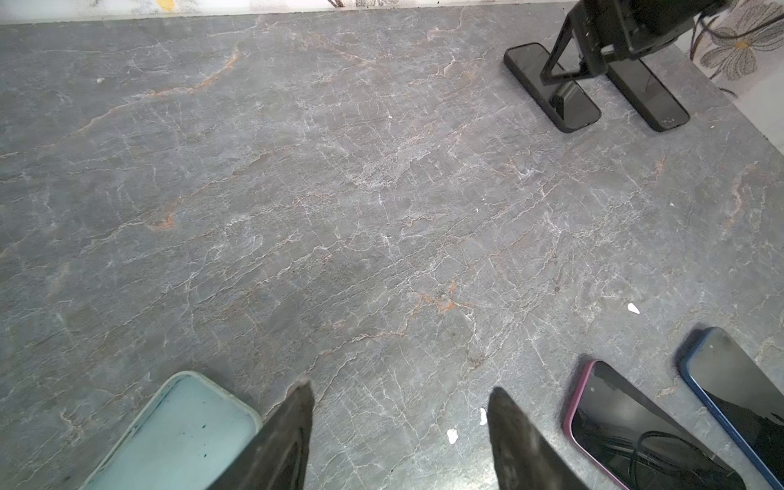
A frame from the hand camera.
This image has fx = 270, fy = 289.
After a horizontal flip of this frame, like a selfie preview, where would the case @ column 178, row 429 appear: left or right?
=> Right.
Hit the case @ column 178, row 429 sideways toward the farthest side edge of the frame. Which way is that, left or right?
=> Right.
